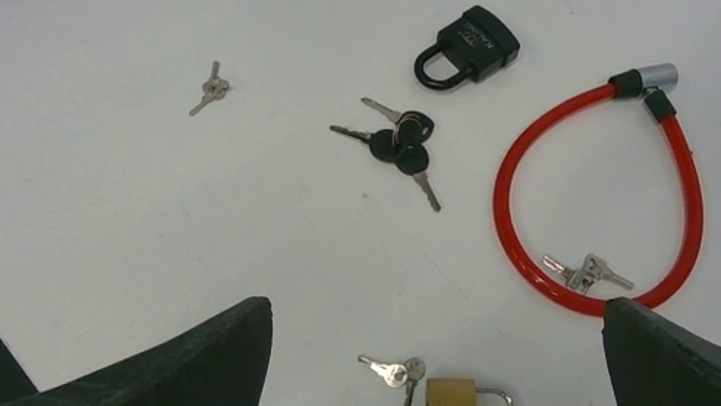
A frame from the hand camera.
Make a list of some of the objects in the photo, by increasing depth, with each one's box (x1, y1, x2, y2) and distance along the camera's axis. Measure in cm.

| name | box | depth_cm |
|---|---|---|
| small silver key | [358, 355, 407, 388] | 37.3 |
| black-headed key | [330, 126, 404, 164] | 43.6 |
| black-headed key | [396, 144, 441, 213] | 43.8 |
| small silver key | [189, 62, 230, 116] | 44.4 |
| black-headed key | [362, 97, 435, 144] | 44.7 |
| black padlock | [415, 6, 520, 91] | 47.2 |
| red cable lock | [492, 64, 703, 317] | 49.2 |

